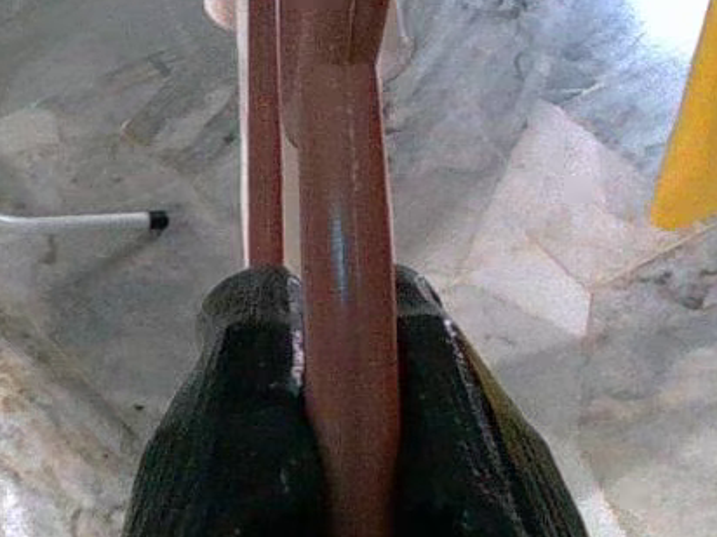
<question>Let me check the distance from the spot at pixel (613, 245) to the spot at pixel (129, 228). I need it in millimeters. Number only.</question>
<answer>676</answer>
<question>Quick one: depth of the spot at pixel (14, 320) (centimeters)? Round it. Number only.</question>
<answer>94</answer>
